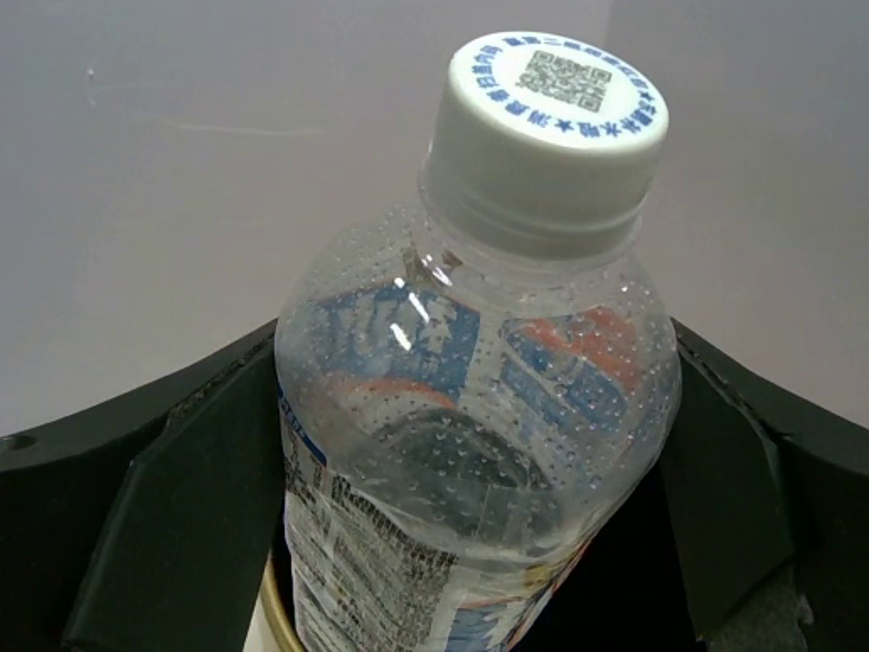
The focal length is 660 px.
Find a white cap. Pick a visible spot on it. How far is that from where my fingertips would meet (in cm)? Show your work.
Where the fingertips would meet: pixel (479, 331), depth: about 14.9 cm
White cap: pixel (538, 171), depth: about 8.0 cm
Ahead = object depth - fingertip depth = 8.0 - 14.9 = -6.9 cm
Right of the fingertips: about 1.0 cm
Down from the fingertips: about -2.7 cm
Distance = sqrt(ahead^2 + right^2 + down^2) = sqrt((-6.9)^2 + 1.0^2 + (-2.7)^2) = 7.5 cm
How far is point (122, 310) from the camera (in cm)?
54.1
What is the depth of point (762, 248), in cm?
47.2
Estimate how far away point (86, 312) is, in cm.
52.9
